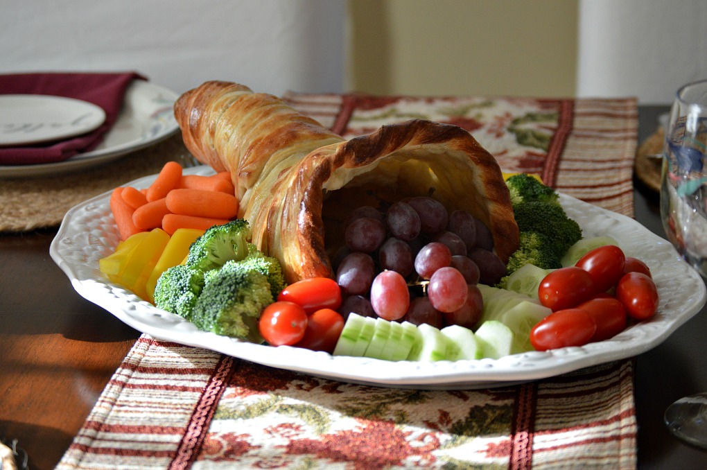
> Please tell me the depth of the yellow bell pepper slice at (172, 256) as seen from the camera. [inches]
29.6
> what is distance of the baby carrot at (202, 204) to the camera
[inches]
32.5
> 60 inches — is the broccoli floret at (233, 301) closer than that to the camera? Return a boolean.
True
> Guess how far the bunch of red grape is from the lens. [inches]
27.1
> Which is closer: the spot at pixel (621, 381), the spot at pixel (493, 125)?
spot at pixel (621, 381)
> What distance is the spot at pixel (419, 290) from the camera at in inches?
27.4
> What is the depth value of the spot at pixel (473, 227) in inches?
29.0
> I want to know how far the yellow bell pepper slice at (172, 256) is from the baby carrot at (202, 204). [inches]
3.3
